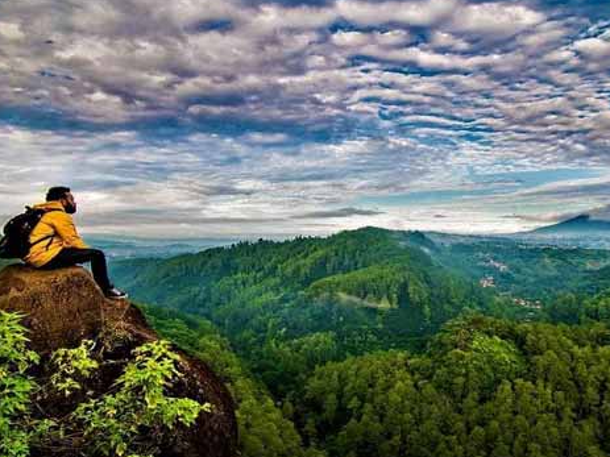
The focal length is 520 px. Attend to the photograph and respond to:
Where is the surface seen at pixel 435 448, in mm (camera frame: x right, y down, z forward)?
(18179, 30663, 72233)

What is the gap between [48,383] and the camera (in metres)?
6.99

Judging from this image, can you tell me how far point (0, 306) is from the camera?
323 inches

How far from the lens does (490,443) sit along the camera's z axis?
7218 cm

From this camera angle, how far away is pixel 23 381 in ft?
20.2

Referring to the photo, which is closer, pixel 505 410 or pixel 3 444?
pixel 3 444

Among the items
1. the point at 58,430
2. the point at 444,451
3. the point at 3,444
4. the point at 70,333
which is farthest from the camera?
the point at 444,451

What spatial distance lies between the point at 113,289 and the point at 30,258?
1507 mm

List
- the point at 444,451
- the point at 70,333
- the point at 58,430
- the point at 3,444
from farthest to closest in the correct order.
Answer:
the point at 444,451 → the point at 70,333 → the point at 58,430 → the point at 3,444

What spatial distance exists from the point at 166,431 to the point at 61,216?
401 centimetres

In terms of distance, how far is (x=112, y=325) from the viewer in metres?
8.38

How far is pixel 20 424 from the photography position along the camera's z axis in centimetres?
645

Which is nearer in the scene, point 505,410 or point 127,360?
point 127,360

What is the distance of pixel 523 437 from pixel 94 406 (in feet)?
252

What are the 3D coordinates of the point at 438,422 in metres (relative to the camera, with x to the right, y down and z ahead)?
(19.94, 29.02, 77.67)

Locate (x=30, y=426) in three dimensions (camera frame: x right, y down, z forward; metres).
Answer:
(-3.47, 2.51, 6.57)

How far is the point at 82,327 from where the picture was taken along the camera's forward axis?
841 cm

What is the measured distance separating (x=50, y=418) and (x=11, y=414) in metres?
0.97

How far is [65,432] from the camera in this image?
702 cm

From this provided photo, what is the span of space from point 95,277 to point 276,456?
56194 mm

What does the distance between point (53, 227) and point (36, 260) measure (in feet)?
2.03

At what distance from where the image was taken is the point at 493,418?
257 ft
